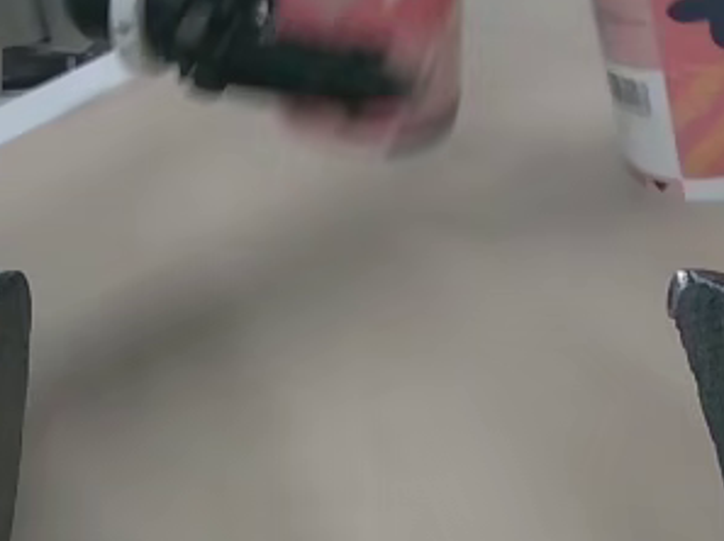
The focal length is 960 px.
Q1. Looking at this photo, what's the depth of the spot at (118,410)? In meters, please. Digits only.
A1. 0.348

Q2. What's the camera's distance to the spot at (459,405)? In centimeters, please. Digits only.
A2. 29.7

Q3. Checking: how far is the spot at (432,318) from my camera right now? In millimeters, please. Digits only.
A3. 338

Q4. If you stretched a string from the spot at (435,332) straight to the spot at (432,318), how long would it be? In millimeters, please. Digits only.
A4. 8

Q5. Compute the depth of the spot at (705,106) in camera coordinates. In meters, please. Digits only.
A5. 0.321

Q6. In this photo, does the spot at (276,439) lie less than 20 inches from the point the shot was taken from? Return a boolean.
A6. True

